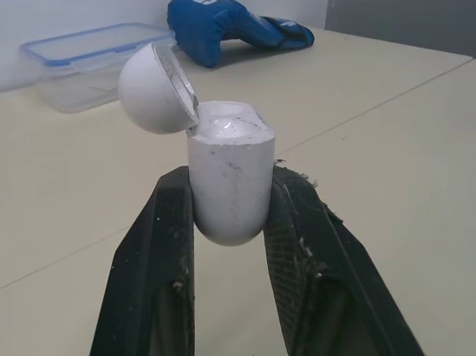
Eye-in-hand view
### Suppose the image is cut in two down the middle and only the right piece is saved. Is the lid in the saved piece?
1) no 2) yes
1)

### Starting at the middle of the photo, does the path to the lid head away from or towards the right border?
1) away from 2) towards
1)

